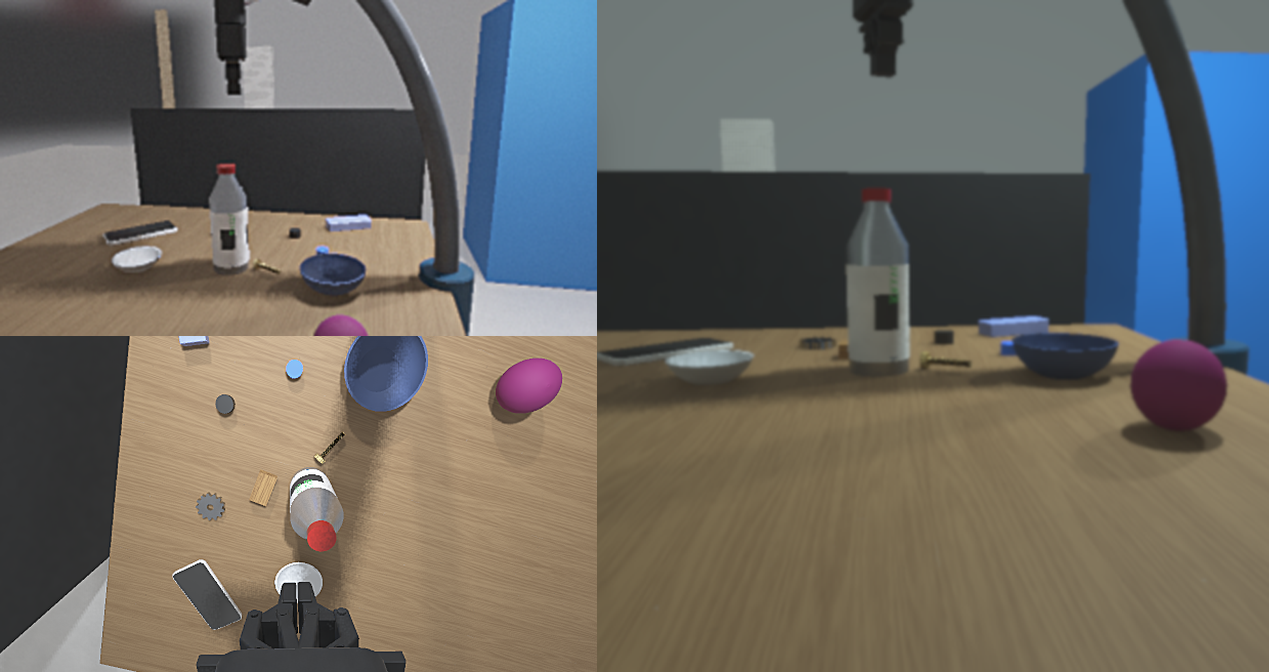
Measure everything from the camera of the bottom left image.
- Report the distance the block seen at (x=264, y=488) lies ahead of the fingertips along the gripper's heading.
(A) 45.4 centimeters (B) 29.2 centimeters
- B
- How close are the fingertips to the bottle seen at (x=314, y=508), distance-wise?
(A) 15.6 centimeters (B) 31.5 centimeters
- A
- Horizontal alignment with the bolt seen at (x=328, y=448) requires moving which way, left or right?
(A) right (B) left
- A
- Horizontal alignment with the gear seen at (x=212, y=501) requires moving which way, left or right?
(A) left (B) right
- A
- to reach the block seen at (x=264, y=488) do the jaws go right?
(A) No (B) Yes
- A
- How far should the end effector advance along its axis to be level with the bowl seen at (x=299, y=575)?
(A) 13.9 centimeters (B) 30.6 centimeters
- B
